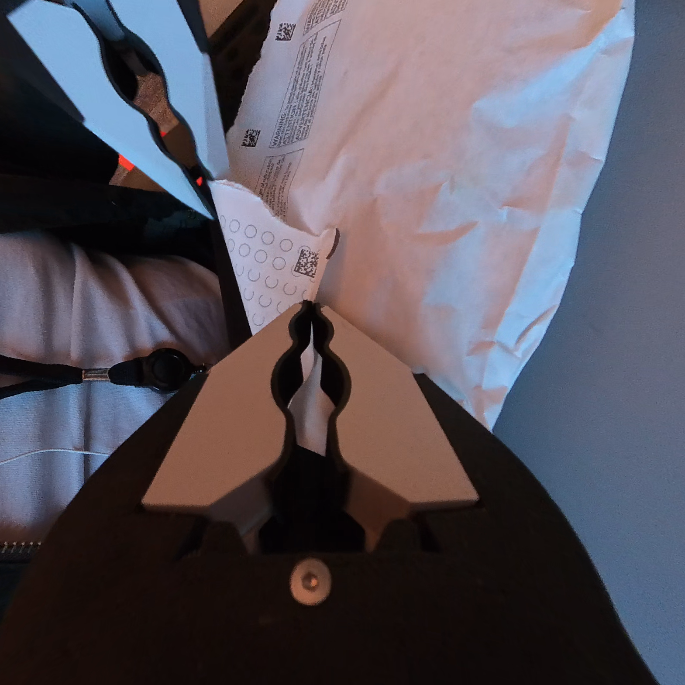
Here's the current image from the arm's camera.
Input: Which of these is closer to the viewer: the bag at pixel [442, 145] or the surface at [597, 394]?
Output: surface at [597, 394]
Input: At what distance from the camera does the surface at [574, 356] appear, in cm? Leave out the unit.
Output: 13.0
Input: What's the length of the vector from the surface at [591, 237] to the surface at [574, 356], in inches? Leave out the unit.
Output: 1.7
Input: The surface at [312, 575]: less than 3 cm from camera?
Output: nope
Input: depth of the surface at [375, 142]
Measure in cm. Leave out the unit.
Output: 16.4
